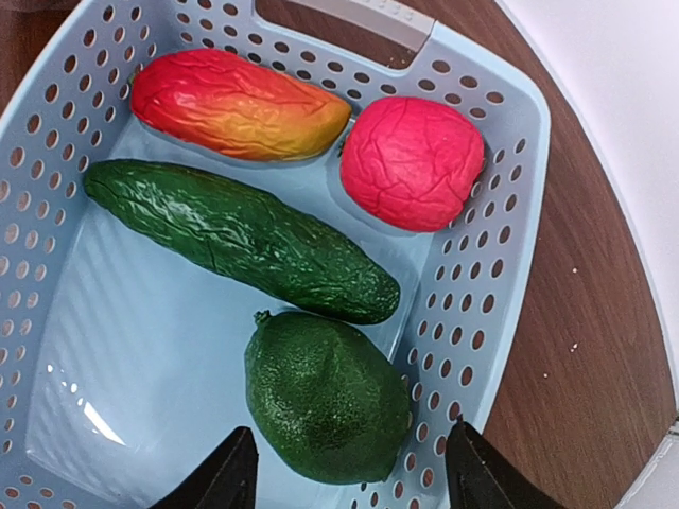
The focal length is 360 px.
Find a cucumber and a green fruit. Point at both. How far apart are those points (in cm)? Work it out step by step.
Cucumber: pixel (239, 240), depth ≈ 14.3 cm
Green fruit: pixel (324, 392), depth ≈ 12.7 cm
Difference across the image ≈ 6.7 cm
Depth difference = 14.3 - 12.7 = 1.6 cm
Straight-line distance = √(difference across the image² + depth difference²) = √(6.7² + 1.6²) = 6.9 cm
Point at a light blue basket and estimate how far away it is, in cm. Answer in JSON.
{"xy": [509, 212], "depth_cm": 13.9}
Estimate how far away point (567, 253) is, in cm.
23.8
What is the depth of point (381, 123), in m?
0.146
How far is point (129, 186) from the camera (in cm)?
14.0
